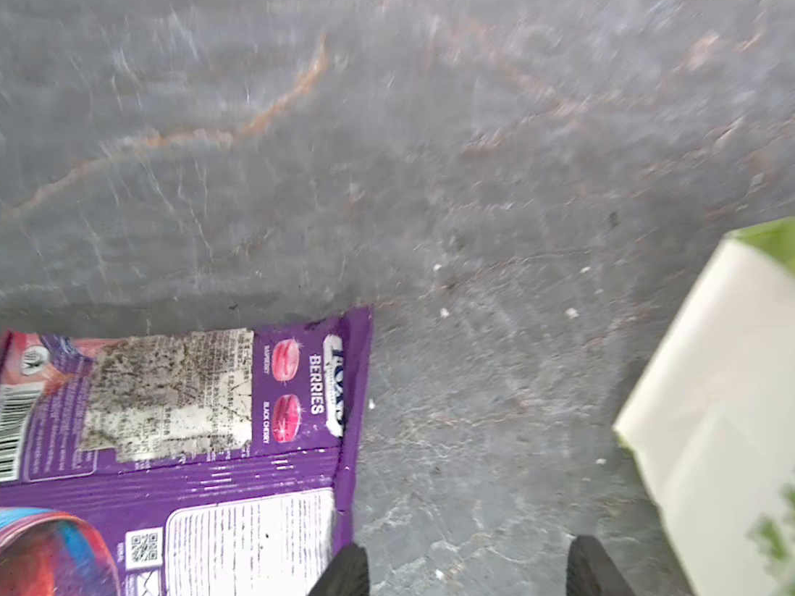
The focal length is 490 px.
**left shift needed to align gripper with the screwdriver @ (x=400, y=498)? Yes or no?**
no screwdriver in this image

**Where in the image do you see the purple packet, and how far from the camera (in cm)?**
(x=153, y=510), 18 centimetres

